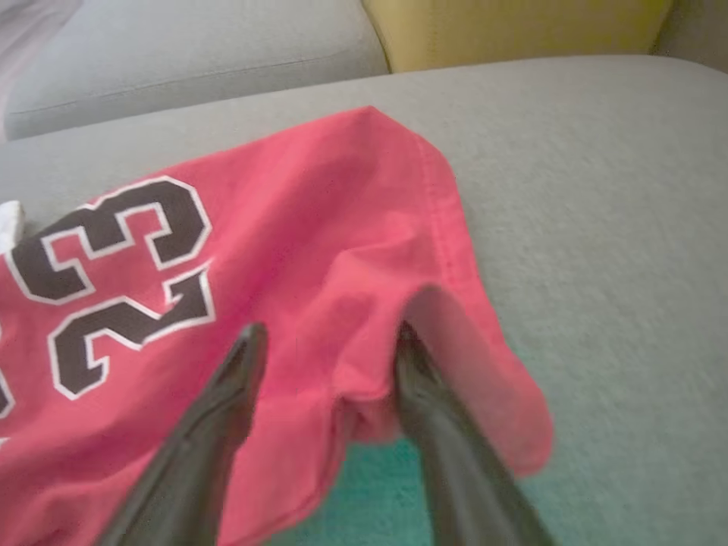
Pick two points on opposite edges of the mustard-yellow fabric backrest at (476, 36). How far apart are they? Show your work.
Actual span ≈ 33.6 cm
Opposite edges: (379, 36), (656, 36)
Apparent span = 656 - 379 = 277 px
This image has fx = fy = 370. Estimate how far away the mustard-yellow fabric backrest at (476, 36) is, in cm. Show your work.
Depth = focal length × actual span / apparent span = 370 × 33.6 / 277 = 44.9 cm
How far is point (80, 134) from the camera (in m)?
0.33
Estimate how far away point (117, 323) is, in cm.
16.2
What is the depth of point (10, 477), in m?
0.12
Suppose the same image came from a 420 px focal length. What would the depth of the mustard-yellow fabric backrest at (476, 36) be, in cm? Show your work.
Depth = focal length × actual span / apparent span = 420 × 33.6 / 277 = 50.9 cm
